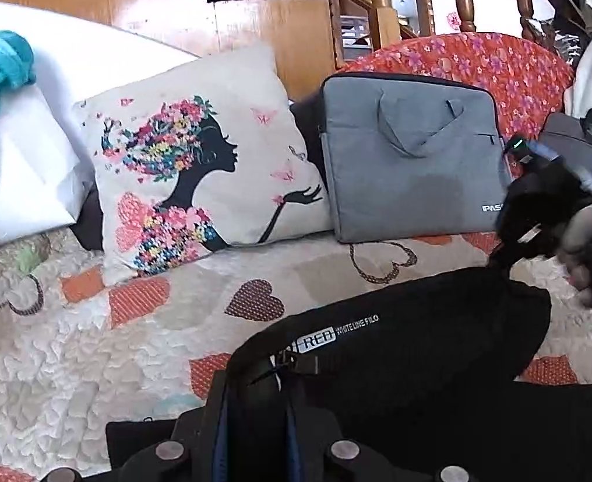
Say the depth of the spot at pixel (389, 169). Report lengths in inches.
22.2in
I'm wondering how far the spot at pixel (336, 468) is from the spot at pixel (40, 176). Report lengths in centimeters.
63.9cm
